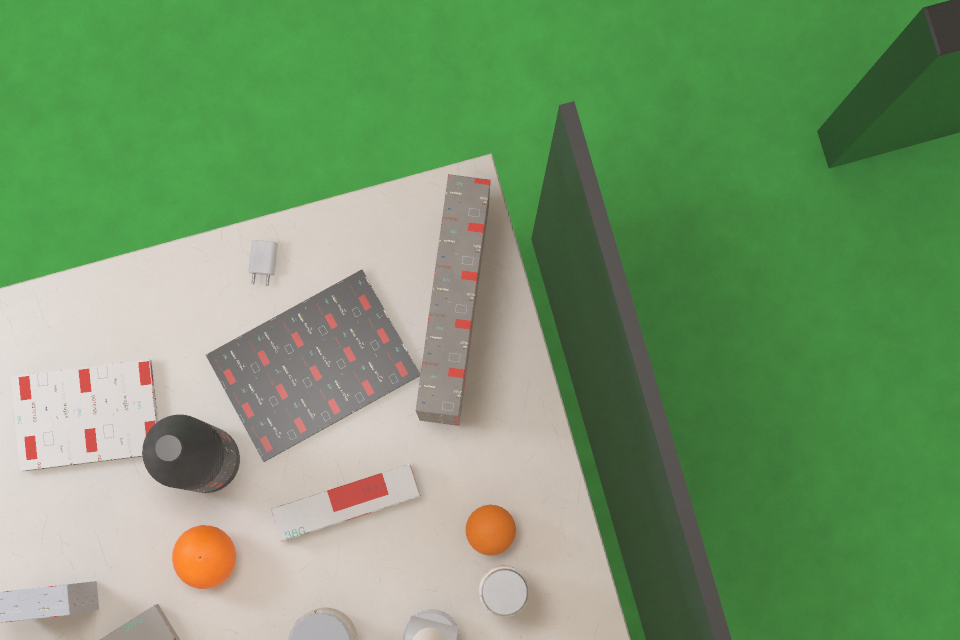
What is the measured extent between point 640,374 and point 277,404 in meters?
0.484

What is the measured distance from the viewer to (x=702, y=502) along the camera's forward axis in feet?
10.950

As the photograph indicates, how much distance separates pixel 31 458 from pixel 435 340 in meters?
0.574

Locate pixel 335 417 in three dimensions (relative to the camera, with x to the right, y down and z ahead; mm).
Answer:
(-190, 128, 2417)

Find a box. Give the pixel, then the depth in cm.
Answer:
(453, 300), 225.4 cm

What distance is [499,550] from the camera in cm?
236.2

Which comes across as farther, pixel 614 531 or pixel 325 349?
pixel 614 531

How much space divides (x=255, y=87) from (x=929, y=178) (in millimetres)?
1265

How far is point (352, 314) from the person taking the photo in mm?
2433

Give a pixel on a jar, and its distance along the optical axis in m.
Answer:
(504,591), 2.271 m

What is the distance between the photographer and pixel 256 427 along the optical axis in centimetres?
241.5

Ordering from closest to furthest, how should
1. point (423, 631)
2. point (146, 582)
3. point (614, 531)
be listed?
point (423, 631), point (146, 582), point (614, 531)

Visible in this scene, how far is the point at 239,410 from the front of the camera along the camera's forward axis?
241.7 cm

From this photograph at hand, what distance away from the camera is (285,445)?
2.412 m

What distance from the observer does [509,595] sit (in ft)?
7.448

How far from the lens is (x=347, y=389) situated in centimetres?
242.1

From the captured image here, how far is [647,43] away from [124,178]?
3.301 ft

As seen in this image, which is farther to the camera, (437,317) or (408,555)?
(408,555)

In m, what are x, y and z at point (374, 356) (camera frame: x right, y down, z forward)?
(-0.139, 0.048, 2.427)
